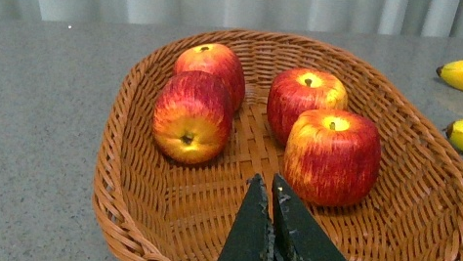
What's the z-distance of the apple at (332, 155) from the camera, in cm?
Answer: 25.5
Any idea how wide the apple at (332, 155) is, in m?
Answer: 0.066
